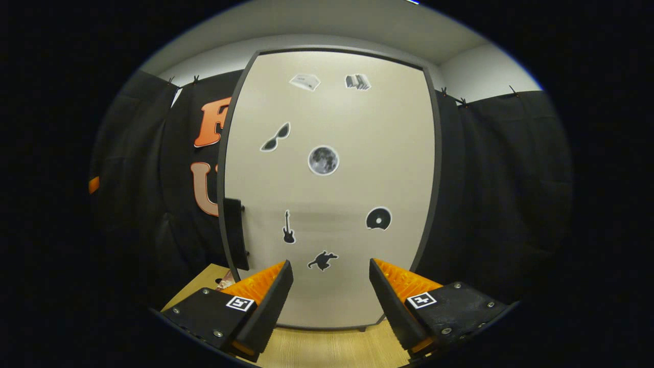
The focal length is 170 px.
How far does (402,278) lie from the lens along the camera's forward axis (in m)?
0.09

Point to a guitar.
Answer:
[286, 230]

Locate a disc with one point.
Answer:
(378, 219)

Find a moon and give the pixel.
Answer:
(323, 160)
